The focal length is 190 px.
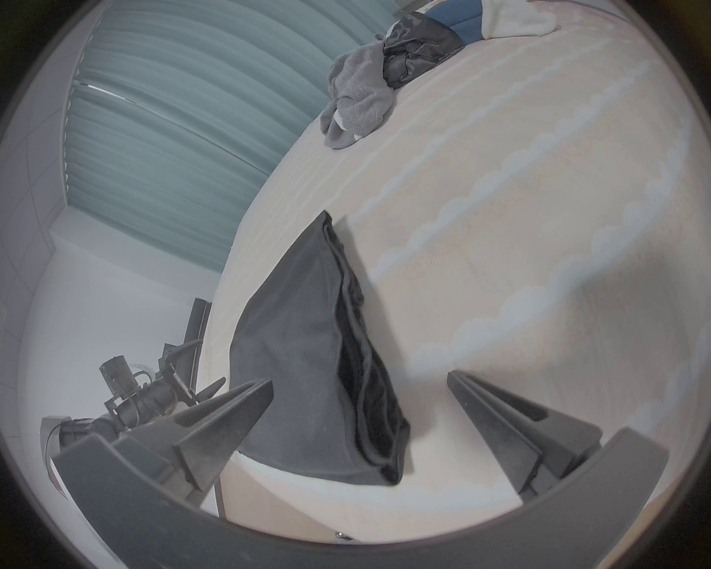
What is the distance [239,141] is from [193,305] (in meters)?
1.922

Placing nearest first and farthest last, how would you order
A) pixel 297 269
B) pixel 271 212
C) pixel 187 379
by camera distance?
pixel 297 269 < pixel 271 212 < pixel 187 379

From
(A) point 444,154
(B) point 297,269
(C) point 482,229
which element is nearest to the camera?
(C) point 482,229

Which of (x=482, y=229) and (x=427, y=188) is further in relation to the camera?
(x=427, y=188)

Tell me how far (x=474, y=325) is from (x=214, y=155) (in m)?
1.933

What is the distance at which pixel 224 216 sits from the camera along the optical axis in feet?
5.425

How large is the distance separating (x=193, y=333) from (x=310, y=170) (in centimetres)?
242.1

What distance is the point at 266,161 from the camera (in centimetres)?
131.2

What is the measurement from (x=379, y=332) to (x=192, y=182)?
2.099 metres

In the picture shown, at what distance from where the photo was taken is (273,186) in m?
0.763

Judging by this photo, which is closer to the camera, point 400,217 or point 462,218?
point 462,218

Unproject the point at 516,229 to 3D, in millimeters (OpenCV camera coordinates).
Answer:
(90, -31, 85)

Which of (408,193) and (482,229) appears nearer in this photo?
(482,229)

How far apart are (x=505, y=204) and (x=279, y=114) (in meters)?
1.632

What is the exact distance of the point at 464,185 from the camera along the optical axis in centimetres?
11.5

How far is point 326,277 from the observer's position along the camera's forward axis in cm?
15.8

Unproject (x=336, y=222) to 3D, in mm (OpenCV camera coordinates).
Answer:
(-21, -75, 220)

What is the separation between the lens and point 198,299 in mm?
1990

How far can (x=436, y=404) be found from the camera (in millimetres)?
86

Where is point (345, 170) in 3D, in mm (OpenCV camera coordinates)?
(-14, -171, 259)

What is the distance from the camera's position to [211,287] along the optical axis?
214.0 cm

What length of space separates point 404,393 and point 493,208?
0.124 metres

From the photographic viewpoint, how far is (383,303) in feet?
0.447
